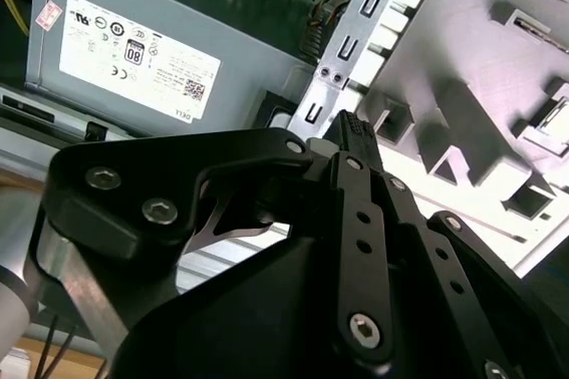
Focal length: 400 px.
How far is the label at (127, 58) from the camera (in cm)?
19.7
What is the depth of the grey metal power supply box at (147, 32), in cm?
19.9
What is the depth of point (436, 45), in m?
0.347
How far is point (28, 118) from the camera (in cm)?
21.5
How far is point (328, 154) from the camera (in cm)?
13.4
